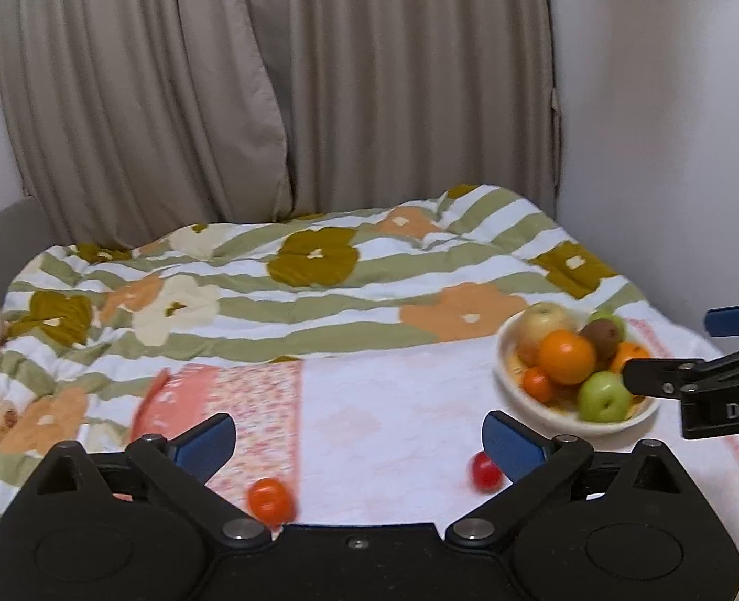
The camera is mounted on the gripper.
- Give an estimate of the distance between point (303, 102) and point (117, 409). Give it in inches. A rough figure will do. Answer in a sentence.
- The actual distance between point (303, 102) and point (117, 409) is close to 42 inches.
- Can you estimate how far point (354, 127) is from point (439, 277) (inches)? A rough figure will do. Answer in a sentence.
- The distance separating point (439, 277) and point (354, 127) is roughly 28 inches.
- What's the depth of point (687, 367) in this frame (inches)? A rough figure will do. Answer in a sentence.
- The camera sees point (687, 367) at a depth of 5 inches.
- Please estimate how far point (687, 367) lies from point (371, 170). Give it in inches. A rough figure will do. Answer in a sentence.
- The 3D distance between point (687, 367) and point (371, 170) comes to 54 inches.
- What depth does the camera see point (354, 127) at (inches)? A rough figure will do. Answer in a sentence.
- Along the camera's viewing axis, point (354, 127) is 51 inches out.
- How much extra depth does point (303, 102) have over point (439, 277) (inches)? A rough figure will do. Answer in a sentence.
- The range offset of point (303, 102) beyond point (439, 277) is 10 inches.
